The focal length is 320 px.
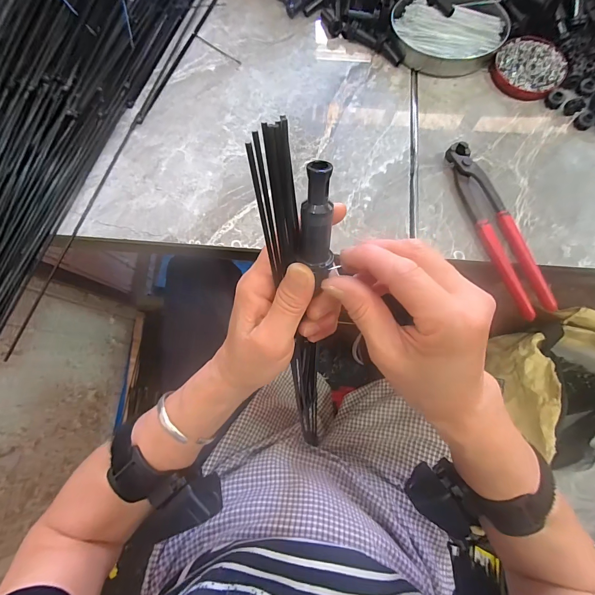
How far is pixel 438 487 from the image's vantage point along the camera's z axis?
25.3cm

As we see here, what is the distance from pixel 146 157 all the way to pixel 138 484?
348mm

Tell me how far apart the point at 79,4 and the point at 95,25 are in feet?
0.08

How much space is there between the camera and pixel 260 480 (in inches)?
15.77

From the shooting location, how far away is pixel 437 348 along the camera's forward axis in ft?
0.56

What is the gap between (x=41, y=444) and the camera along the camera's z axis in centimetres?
70.8

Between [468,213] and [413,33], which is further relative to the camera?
[413,33]

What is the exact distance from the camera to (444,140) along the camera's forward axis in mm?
375

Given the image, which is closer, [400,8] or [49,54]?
[49,54]

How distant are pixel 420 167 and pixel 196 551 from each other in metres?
0.49

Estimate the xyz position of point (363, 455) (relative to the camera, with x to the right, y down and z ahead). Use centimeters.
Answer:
(9.3, 22.4, 45.3)

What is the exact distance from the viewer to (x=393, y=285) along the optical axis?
17.7 centimetres

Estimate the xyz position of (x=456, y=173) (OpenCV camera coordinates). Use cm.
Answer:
(17.9, -13.9, 36.0)

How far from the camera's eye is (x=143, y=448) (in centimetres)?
25.5

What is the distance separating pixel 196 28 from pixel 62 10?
147mm

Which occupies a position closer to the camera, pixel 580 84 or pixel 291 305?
pixel 291 305

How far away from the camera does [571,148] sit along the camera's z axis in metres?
0.36

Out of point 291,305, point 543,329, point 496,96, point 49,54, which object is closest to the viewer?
point 291,305

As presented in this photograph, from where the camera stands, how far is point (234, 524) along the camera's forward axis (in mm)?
357

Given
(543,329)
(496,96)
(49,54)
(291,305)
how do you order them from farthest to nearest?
1. (543,329)
2. (496,96)
3. (49,54)
4. (291,305)

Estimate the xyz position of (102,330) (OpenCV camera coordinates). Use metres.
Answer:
(-0.544, 0.091, 0.893)

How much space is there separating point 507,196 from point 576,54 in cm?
21.2

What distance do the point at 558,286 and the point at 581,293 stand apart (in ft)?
0.10
